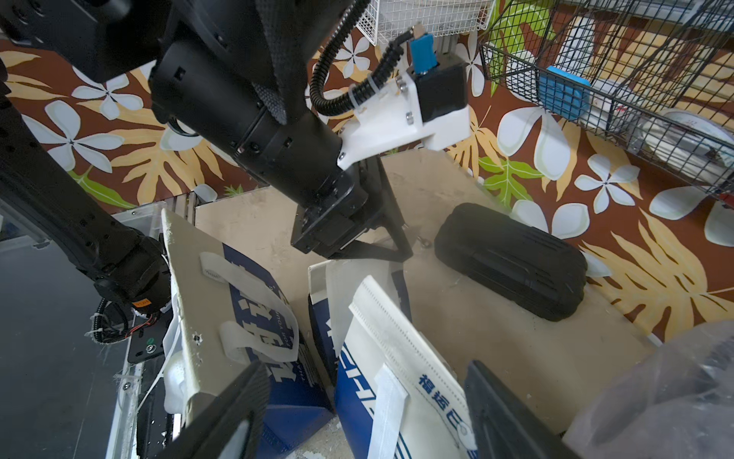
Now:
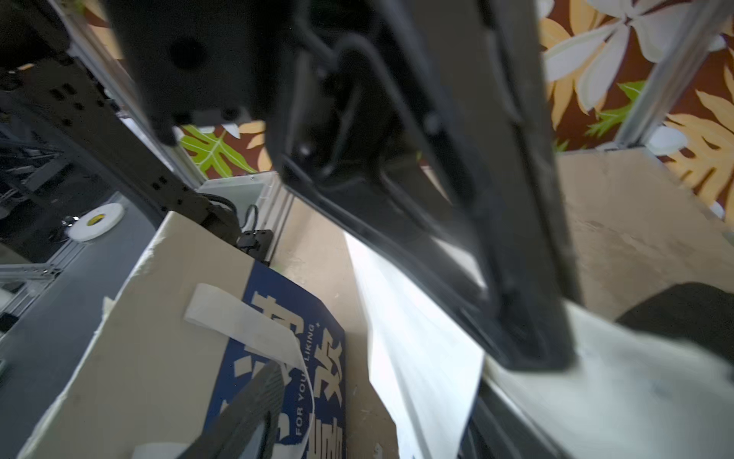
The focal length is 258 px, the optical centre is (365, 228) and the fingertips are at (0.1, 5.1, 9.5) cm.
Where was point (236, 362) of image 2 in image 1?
[239, 301]
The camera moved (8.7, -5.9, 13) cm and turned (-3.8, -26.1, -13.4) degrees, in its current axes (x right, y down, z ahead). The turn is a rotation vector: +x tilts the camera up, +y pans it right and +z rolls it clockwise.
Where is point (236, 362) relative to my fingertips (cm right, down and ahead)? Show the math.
In image 1: (239, 301)
Lens distortion: small
Without the rotation = (239, 301) rotated by (3.8, 26.1, 13.4) degrees = (356, 261)
Shift in x = 356 − 236 = 120 px
Pixels from centre = 356 − 365 = -9 px
Depth = (focal length × move right − pixels from centre × move ahead) / shift = (258 × 8.7 − (-9) × 13) / 120 = (2244.6 − (-117)) / 120 = 2361.6 / 120 = 19.7 cm
Right of the camera ≈ -9.9 cm
Down from the camera ≈ 9.5 cm
From the fingertips = (right, down, depth) − fingertips = (-9.9, 9.5, 19.7) − (0.1, 5.1, 9.5) = (-10.0, 4.4, 10.2) cm
Would closing now pinch that exact spot? no
